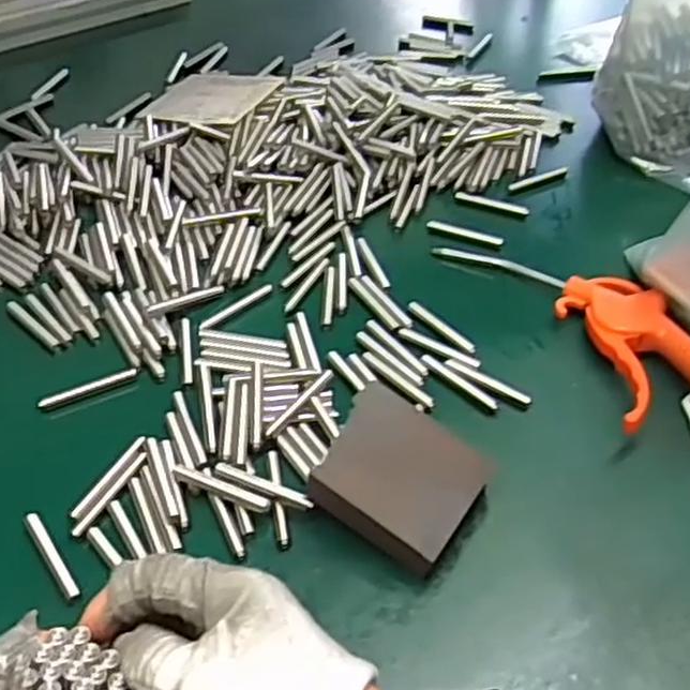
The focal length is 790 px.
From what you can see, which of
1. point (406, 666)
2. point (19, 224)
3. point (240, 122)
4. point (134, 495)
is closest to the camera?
point (406, 666)

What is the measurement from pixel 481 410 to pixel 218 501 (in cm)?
16.2

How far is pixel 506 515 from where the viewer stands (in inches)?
16.98

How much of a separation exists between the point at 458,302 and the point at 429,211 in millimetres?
106

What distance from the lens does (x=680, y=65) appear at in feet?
2.026

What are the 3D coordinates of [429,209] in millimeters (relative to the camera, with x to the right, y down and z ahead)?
(66, -107, 617)

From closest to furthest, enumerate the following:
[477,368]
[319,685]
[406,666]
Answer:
[319,685]
[406,666]
[477,368]

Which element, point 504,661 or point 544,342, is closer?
point 504,661

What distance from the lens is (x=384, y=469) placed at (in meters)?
0.405

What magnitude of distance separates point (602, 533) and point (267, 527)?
17.9 centimetres

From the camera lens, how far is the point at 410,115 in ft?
2.230

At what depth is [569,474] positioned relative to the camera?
448 mm

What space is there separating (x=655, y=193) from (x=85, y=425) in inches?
19.53

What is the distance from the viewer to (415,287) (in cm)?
55.1

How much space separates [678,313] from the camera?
507 mm

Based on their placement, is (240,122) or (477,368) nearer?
(477,368)

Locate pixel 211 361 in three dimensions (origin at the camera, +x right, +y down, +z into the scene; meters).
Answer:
(-0.083, 0.010, 0.499)

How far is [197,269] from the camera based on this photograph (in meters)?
0.563

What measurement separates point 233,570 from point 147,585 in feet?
0.110

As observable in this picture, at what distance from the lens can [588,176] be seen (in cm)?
70.2

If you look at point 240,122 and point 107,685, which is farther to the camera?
point 240,122

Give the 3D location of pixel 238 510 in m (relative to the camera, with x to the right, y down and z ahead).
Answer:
(-0.057, 0.088, 0.428)

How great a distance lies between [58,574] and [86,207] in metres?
0.318
